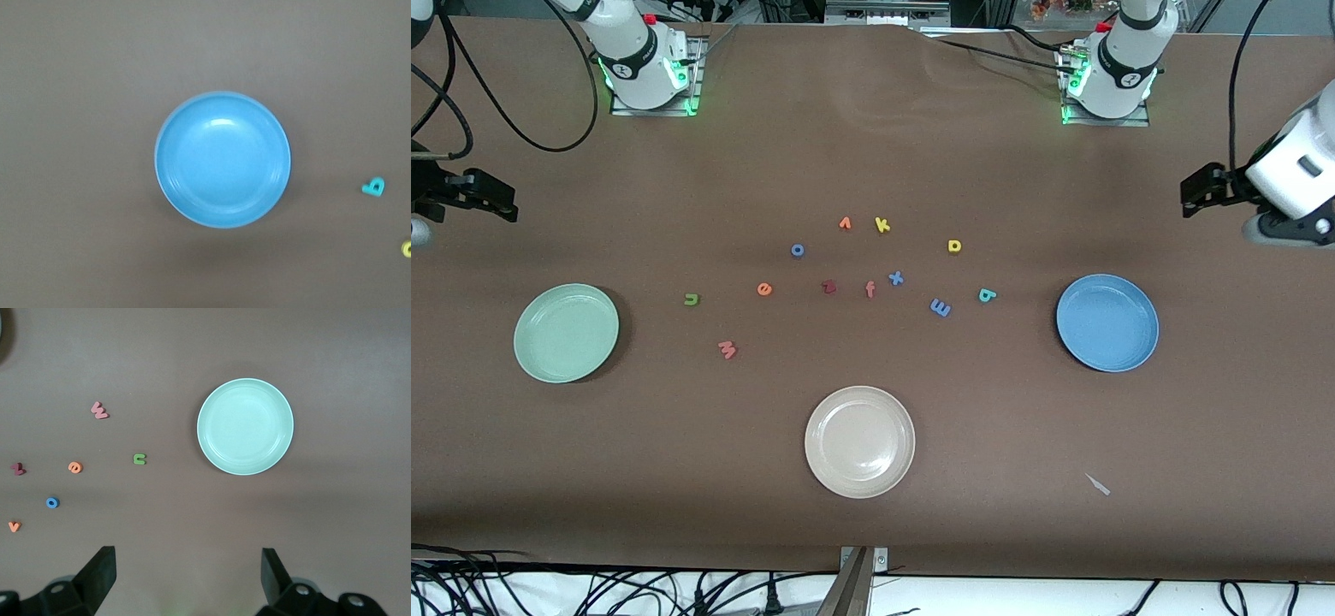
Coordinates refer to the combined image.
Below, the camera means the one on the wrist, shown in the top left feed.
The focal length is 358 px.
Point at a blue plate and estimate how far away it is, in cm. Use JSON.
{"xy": [224, 159], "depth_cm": 53.7}
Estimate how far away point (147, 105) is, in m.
0.527
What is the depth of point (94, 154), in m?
0.546
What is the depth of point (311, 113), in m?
0.523
